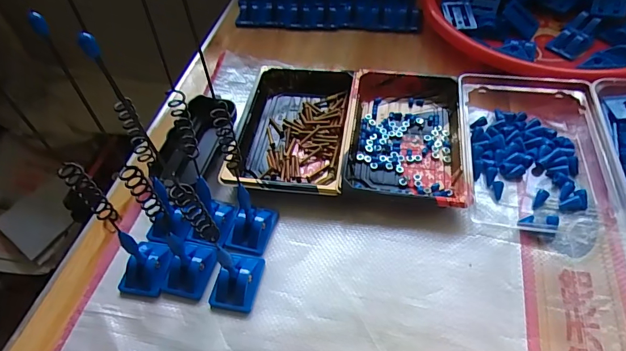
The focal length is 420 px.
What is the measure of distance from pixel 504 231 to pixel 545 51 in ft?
0.836

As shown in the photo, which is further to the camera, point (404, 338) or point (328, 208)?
point (328, 208)

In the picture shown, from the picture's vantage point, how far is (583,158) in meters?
0.371

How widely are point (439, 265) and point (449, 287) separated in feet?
0.064

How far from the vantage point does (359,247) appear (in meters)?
0.340

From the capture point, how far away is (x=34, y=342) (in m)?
0.313

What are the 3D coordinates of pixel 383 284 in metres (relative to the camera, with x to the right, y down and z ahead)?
(0.054, 0.083, 0.318)

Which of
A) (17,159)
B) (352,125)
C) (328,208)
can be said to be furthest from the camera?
(17,159)

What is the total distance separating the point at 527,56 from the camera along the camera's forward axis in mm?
432

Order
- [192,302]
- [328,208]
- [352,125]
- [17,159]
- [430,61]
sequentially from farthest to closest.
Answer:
[17,159] → [430,61] → [352,125] → [328,208] → [192,302]

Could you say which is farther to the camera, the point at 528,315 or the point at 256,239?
the point at 256,239

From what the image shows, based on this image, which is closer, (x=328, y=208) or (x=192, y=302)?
(x=192, y=302)

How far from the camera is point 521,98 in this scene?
428mm

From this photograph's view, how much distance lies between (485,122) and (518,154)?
0.047m

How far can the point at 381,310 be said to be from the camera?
305 millimetres

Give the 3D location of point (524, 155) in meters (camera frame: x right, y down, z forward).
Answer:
(0.193, -0.018, 0.379)

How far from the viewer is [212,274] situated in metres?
0.332

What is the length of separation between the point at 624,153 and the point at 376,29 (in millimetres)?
310

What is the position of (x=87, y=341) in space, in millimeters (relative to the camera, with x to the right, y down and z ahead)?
(-168, 124, 309)

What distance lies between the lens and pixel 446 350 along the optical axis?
0.287 meters

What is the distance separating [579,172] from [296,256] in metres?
0.260

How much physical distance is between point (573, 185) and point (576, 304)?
10.7 cm

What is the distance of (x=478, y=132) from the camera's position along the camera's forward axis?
0.400m
